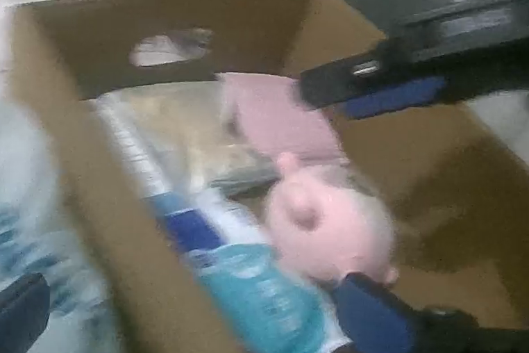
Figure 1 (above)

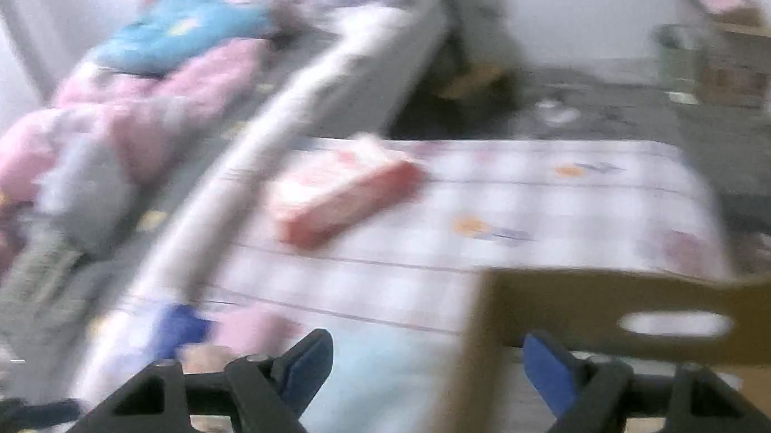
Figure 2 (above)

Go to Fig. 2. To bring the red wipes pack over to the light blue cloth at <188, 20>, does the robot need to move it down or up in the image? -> Up.
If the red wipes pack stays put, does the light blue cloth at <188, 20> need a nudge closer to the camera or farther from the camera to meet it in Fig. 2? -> Closer.
